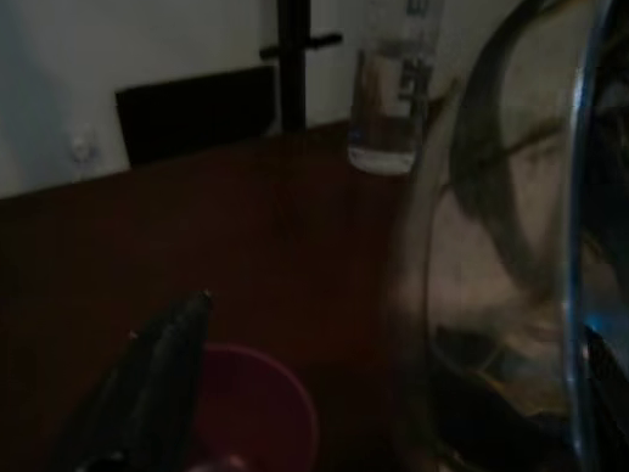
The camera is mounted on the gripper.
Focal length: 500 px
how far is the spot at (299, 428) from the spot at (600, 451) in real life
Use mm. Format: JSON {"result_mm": 158}
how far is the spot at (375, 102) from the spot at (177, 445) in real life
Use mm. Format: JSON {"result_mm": 432}
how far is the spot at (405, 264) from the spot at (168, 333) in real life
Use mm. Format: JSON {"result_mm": 44}
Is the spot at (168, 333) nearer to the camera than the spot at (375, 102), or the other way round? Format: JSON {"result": "spot at (168, 333)"}
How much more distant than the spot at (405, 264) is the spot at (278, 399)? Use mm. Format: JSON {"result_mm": 143}
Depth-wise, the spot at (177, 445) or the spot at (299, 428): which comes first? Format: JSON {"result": "spot at (177, 445)"}
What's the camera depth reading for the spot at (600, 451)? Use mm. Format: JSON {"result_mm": 74}
